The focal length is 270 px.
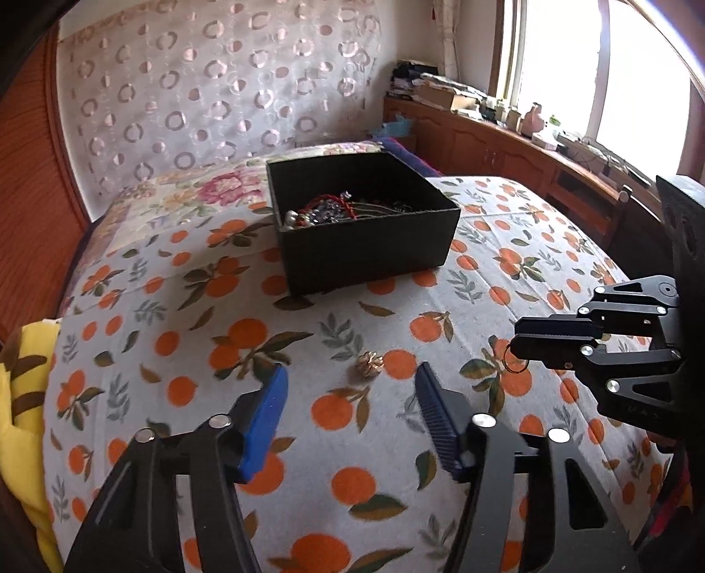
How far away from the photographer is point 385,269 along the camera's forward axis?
0.651 ft

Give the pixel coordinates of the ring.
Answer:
[514,360]

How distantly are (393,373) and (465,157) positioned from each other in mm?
1648

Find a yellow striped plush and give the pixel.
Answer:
(21,396)

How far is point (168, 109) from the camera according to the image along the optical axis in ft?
3.77

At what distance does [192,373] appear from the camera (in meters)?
0.14

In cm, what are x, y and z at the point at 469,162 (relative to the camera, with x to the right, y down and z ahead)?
(69.7, -81.7, 136.0)

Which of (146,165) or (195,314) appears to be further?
(146,165)

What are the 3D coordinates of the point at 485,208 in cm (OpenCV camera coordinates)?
(17.0, -11.6, 30.2)

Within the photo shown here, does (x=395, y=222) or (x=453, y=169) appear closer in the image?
(x=395, y=222)

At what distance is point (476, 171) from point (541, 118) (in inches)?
22.11

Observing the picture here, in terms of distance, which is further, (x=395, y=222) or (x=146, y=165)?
(x=146, y=165)

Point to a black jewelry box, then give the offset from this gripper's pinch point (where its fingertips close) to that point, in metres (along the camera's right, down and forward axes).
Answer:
(360, 230), offset (0.006, -0.078, 0.032)

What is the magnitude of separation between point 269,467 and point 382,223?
0.505 ft

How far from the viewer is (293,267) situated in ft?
0.55

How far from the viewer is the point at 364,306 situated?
7.37 inches

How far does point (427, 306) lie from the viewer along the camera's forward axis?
190mm

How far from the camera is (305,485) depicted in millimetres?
109

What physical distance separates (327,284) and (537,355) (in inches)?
5.70

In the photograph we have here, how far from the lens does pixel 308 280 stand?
18.1 cm
